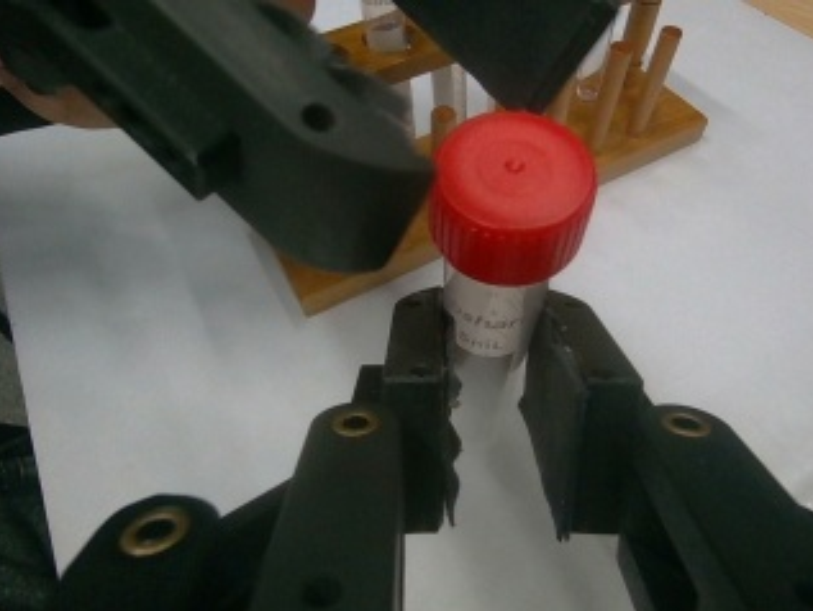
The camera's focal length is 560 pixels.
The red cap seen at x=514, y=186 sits 5 cm from the camera.
